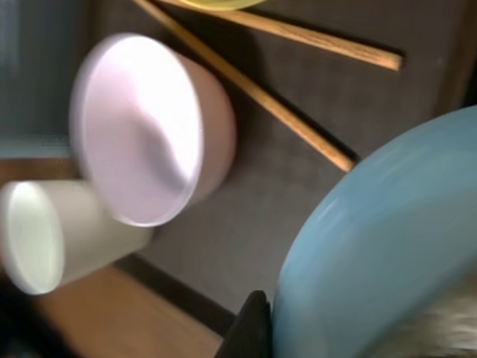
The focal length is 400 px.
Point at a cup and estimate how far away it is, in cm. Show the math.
Position in the image: (62, 236)
Opposite edges: (46, 181), (88, 272)
Size in pixels = √((88 − 46)² + (272 − 181)²) = 100 px
True size ≈ 6.7 cm
Distance = focal length × true size ÷ size in pixels = 400 × 6.7 ÷ 100 = 26.8 cm
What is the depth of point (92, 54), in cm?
33.3
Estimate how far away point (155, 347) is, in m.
0.341
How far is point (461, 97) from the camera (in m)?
0.186
